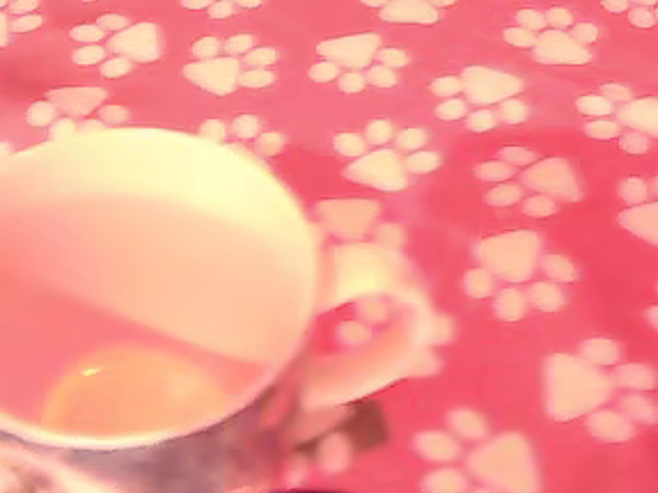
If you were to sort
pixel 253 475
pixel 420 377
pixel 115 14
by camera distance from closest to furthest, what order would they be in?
pixel 253 475
pixel 420 377
pixel 115 14

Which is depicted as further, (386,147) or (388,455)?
(386,147)

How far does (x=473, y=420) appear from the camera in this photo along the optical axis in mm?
280

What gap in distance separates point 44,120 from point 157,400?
0.397ft

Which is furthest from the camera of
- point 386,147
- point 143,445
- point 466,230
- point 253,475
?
point 386,147

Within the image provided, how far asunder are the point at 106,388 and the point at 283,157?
0.106 metres

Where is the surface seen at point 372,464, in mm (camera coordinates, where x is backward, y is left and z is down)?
(-269, -11, 57)

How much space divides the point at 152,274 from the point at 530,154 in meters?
0.146

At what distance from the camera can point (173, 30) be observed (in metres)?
0.380

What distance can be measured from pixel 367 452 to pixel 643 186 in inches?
5.26

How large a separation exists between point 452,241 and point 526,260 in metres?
0.023

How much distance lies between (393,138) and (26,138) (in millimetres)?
121

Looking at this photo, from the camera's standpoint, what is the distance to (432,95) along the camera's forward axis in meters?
0.363

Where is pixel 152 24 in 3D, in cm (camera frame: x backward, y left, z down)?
(-38.2, 6.5, -8.1)

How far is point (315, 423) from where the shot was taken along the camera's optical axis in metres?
0.276

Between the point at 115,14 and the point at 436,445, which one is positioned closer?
the point at 436,445

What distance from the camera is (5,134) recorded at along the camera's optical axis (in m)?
0.341

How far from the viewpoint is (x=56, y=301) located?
10.01 inches

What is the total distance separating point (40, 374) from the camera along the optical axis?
0.261 m

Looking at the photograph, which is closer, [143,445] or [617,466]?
[143,445]

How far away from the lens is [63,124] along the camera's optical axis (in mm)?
345

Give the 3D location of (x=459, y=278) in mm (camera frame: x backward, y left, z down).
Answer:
(-311, -39, 10)

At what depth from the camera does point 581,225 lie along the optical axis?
32.6 centimetres
